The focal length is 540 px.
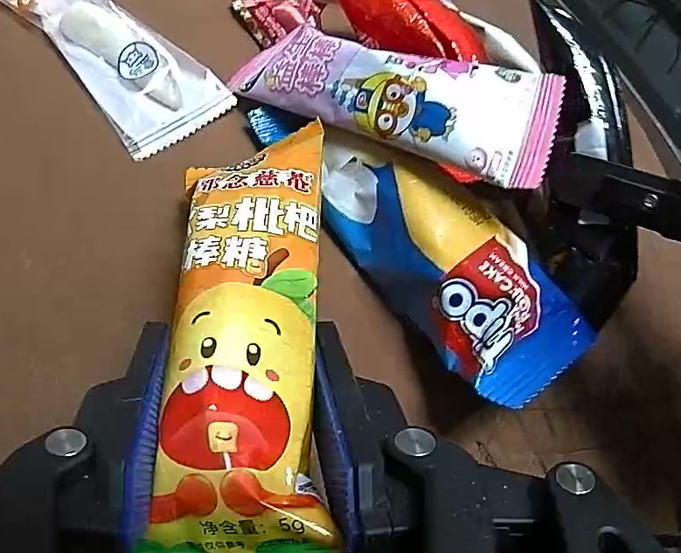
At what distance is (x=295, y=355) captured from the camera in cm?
10.5

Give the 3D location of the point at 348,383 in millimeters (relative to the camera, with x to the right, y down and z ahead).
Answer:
(2, 20, 102)

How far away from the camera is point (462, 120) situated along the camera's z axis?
0.492 feet

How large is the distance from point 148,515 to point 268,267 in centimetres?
5.7

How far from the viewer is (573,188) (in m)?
0.20

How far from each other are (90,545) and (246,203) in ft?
0.27

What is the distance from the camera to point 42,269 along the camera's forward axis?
13.0cm

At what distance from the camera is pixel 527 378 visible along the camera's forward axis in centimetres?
14.9

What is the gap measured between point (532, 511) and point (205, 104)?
0.16 m

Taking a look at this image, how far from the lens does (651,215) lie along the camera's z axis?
196mm

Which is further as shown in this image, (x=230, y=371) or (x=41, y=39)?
(x=41, y=39)

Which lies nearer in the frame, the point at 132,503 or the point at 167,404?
the point at 132,503

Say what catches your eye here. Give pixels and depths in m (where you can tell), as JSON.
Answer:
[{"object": "blue packet", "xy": [465, 290], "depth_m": 0.153}, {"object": "clear sachet", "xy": [115, 63]}, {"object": "red packet", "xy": [395, 15], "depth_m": 0.202}, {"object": "pink cartoon packet", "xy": [413, 102], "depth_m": 0.154}]

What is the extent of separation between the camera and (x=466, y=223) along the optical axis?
6.22 inches

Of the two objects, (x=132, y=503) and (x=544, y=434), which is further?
(x=544, y=434)

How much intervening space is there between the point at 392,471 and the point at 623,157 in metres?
0.17

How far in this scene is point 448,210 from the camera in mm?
159

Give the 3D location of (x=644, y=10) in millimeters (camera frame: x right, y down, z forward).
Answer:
(1507, -1151, 2044)
